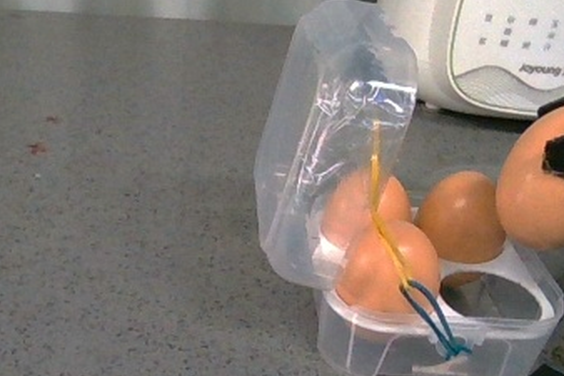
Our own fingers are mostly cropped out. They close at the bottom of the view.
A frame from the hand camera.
How far away does the egg at (549, 211) sit from the point where this was shot?
[1] 0.491 m [2] 0.236 m [3] 0.340 m [4] 0.164 m
2

How far must I translate sideways so my jaws align with the egg at (549, 211)?
[1] left: 0.117 m [2] right: 0.117 m
2

